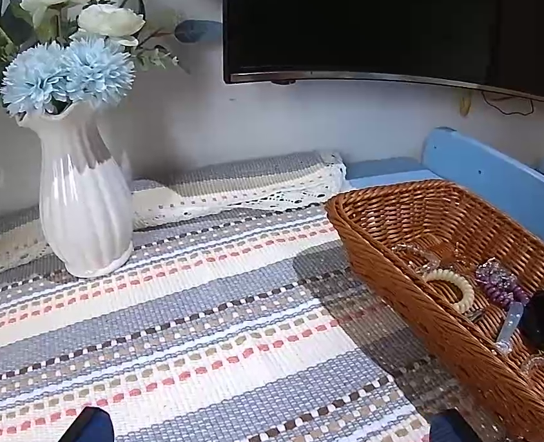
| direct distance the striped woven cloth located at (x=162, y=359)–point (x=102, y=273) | 129 millimeters. |
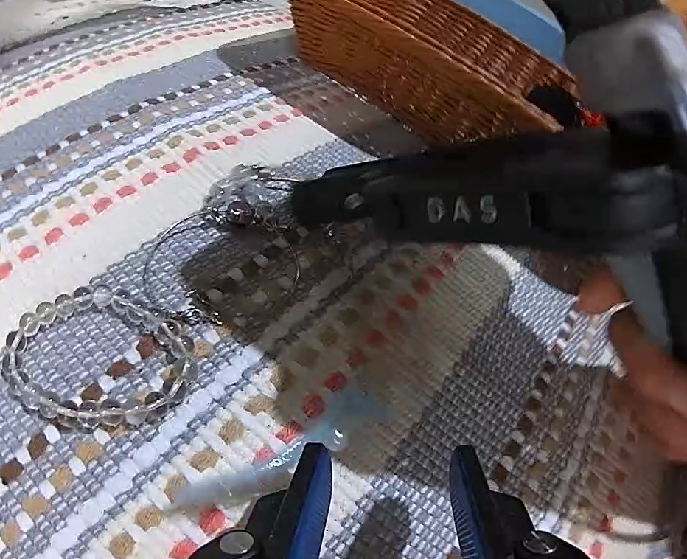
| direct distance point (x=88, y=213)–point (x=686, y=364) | 240 millimeters. |
